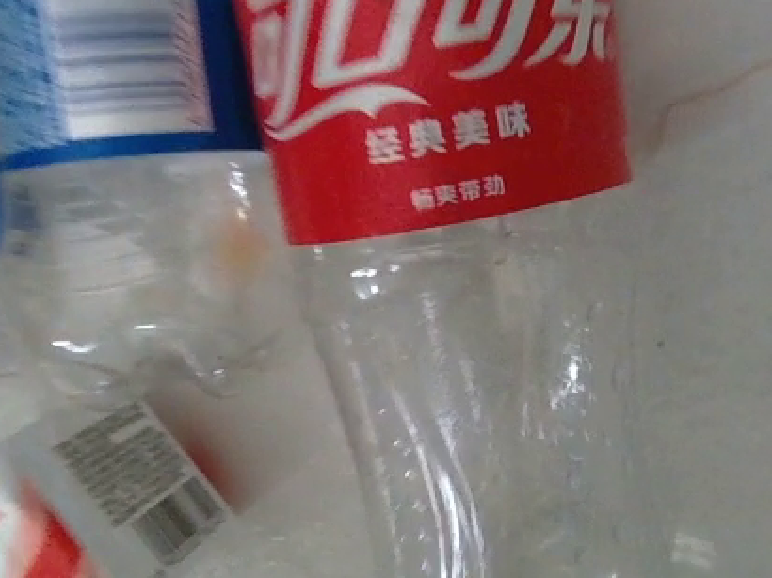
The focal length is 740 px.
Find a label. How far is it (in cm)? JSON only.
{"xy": [437, 78], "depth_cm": 10.2}
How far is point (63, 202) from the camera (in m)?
0.14
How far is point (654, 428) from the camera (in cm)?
17.0
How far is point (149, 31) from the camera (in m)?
0.12
